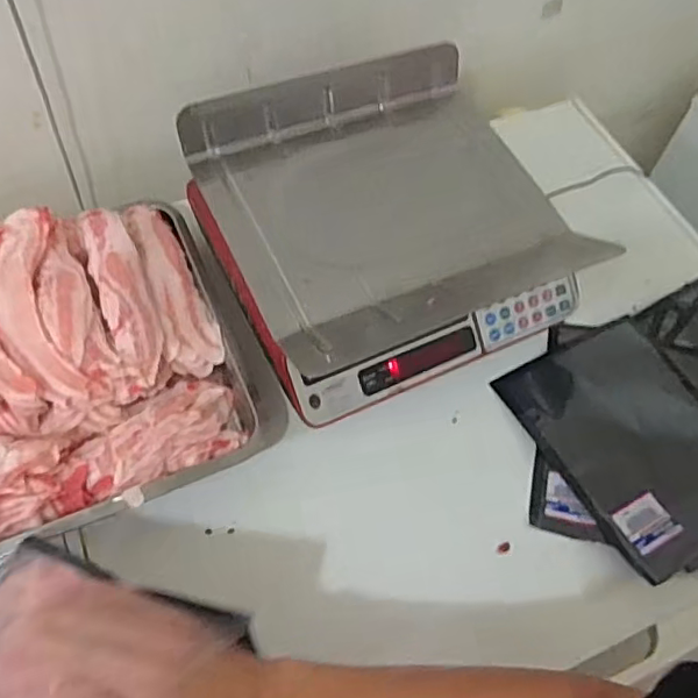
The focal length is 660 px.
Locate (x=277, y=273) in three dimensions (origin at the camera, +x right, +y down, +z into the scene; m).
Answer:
(-0.070, -0.074, 0.650)

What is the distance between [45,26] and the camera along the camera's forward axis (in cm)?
65.6

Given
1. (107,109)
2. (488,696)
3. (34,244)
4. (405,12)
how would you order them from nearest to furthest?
(488,696) < (34,244) < (107,109) < (405,12)

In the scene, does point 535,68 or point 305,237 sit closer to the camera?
point 305,237

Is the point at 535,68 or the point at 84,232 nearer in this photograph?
the point at 84,232

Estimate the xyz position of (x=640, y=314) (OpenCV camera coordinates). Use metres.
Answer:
(0.342, -0.040, 0.775)

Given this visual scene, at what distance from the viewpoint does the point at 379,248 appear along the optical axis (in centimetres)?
68.5

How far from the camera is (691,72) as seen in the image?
1123 millimetres

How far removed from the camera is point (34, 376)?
0.61 metres

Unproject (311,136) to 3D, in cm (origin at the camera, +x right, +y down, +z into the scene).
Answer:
(-4.3, -23.9, 74.3)

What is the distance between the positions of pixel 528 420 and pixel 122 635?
0.44 m

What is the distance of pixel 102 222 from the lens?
690 mm

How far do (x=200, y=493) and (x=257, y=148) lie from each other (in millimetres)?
378

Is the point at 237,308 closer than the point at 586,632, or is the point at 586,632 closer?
the point at 586,632

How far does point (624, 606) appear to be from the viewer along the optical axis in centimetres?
60.1

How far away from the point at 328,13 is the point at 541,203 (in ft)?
1.11

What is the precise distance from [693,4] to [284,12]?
68.7 cm

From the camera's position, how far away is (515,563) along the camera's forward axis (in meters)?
0.63

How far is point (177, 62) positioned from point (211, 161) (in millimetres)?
127

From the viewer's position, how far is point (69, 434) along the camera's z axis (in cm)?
63.5

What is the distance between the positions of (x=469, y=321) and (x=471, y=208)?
0.13 m

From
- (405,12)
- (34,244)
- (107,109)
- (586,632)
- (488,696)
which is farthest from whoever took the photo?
(405,12)

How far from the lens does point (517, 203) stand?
2.380 feet
